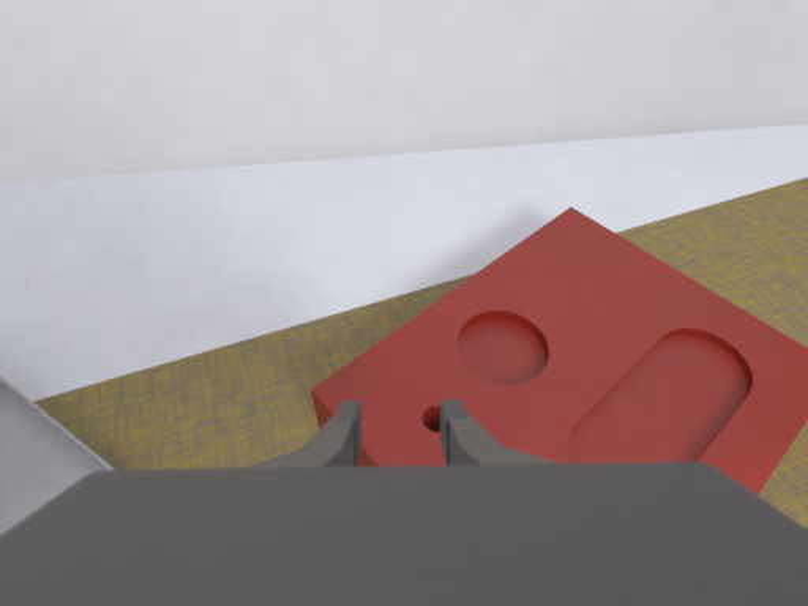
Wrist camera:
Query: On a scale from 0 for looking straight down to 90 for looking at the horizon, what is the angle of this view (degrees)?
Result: 40
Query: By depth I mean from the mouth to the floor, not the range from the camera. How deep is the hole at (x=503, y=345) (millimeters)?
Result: 7
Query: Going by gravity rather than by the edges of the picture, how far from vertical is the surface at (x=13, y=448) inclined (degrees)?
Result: 90
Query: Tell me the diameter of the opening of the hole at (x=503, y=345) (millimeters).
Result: 46
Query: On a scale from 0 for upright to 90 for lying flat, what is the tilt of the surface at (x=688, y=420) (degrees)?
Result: 90
